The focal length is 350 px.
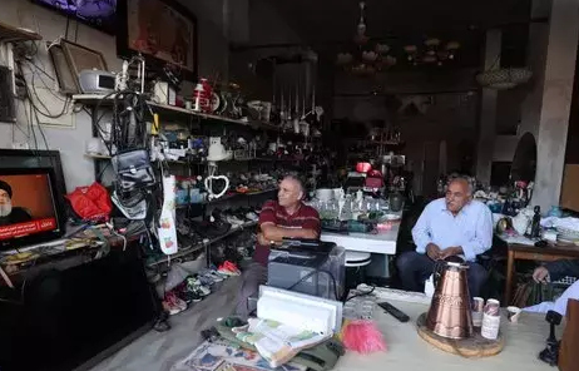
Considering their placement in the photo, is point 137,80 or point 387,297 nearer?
point 387,297

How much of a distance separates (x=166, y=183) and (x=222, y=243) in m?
1.72

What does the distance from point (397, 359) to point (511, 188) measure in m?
4.21

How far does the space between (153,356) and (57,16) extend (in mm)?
2456

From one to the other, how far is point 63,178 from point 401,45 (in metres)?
7.66

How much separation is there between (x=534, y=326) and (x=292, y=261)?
981mm

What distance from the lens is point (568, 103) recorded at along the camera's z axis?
3747 mm

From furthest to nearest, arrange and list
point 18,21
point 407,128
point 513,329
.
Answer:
point 407,128 > point 18,21 > point 513,329

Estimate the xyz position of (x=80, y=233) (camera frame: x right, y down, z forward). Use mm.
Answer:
(-1423, 335, 2452)

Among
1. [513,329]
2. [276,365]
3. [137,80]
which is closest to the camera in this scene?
[276,365]

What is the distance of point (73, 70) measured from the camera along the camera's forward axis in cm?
260

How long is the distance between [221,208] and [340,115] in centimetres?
752

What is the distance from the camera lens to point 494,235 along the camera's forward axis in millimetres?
2997

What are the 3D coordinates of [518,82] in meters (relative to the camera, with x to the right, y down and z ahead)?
(2.57, -1.16, 3.81)

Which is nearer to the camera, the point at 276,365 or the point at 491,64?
the point at 276,365

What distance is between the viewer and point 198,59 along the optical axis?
421 cm

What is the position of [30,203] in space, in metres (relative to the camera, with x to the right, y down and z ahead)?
(-1.62, 0.12, 2.28)

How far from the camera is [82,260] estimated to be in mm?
2408

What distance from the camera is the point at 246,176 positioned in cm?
457

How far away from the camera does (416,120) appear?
34.6ft

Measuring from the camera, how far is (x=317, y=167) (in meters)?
7.09

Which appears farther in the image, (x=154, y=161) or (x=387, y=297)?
(x=154, y=161)

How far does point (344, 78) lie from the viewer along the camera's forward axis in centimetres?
1079
